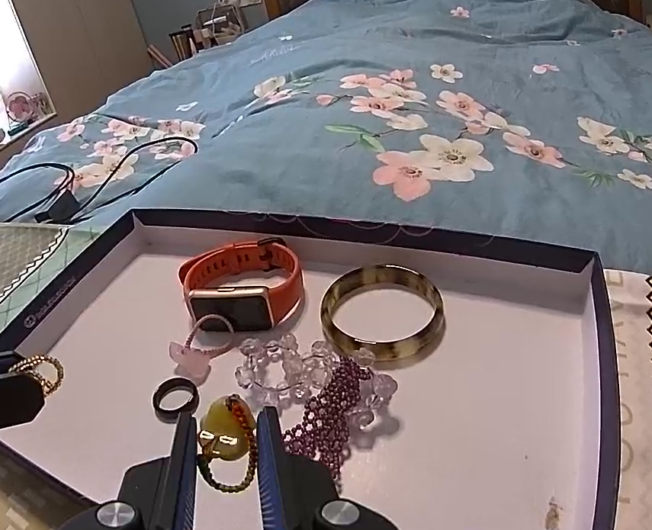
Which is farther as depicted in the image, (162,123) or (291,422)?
(162,123)

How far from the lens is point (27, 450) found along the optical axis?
0.187 metres

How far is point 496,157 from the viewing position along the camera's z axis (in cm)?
51.3

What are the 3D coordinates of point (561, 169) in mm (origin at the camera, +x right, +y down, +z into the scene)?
(286, -116, 503)

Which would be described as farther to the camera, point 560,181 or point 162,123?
point 162,123

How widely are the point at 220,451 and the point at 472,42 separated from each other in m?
1.170

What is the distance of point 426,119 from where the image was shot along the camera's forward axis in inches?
23.31

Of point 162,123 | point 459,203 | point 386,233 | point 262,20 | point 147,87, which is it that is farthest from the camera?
point 262,20

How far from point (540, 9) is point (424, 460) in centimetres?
165.6

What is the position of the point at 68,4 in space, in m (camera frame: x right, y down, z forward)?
(-1.306, -1.496, 2.005)

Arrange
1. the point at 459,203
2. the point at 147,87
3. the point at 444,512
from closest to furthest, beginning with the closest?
the point at 444,512 < the point at 459,203 < the point at 147,87

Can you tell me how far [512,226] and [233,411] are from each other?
35.9 centimetres

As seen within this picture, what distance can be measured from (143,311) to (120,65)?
2.725 meters

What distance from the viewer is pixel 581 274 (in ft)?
0.715

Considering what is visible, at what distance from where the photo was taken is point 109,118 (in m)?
1.011

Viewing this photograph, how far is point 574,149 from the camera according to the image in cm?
57.7

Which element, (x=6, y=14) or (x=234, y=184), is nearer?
(x=234, y=184)

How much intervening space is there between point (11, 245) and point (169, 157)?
427mm

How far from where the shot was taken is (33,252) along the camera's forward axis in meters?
0.353

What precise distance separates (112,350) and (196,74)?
108.6 centimetres

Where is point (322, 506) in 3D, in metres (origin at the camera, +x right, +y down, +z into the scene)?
(0.001, 0.044, 0.079)

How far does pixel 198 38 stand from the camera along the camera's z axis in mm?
2232

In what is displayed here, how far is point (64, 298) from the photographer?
25.9 cm
